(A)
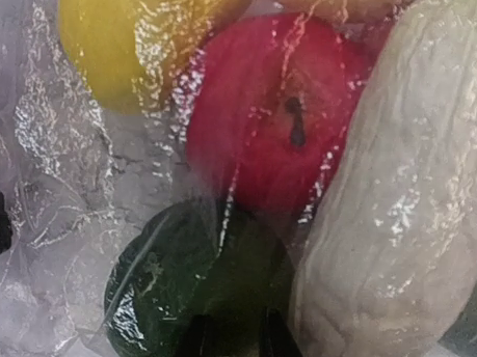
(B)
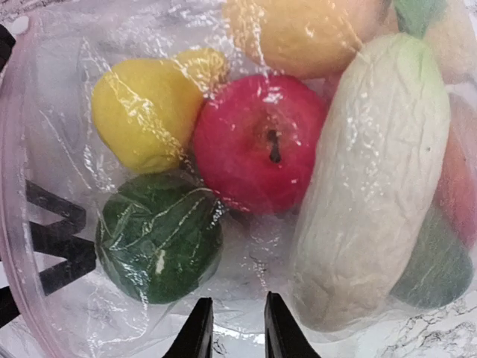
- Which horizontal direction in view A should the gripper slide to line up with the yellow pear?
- Left.
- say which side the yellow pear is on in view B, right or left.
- Left.
